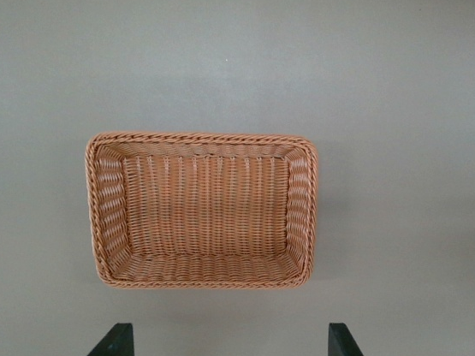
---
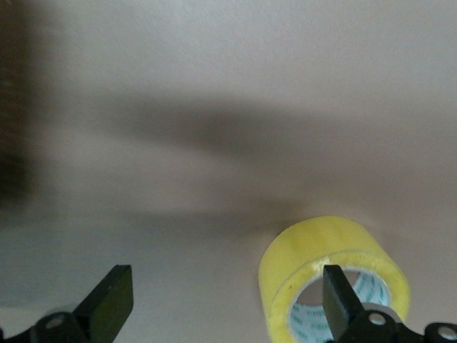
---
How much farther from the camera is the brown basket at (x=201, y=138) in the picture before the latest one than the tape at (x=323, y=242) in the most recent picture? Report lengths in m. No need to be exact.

0.25 m

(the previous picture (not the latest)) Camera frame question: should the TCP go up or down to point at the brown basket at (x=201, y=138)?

up

